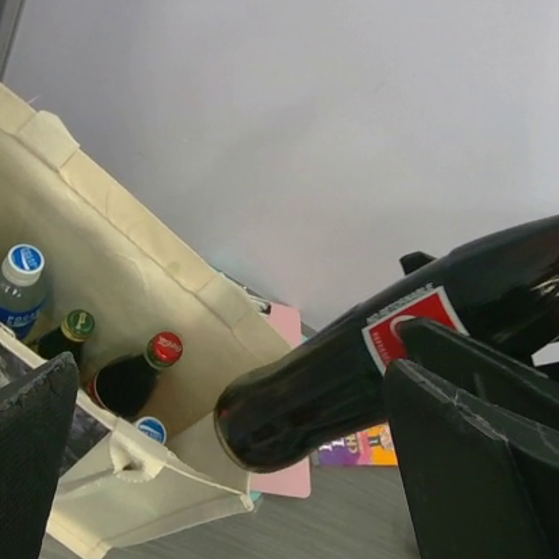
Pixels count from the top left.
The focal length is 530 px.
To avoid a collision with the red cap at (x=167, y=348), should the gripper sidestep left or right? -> right
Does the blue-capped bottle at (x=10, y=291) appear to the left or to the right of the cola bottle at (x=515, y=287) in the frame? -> left
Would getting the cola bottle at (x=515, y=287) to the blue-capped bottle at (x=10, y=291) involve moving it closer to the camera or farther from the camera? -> farther
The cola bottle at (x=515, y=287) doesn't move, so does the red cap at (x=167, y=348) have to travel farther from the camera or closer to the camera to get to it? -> closer
